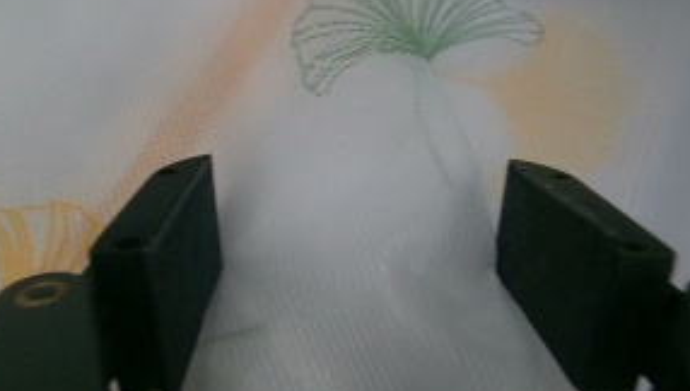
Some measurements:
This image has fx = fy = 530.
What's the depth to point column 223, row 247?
10.2 centimeters
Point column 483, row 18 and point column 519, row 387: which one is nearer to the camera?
Point column 519, row 387
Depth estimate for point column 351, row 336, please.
9.7 centimeters
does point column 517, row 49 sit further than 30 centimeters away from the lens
No
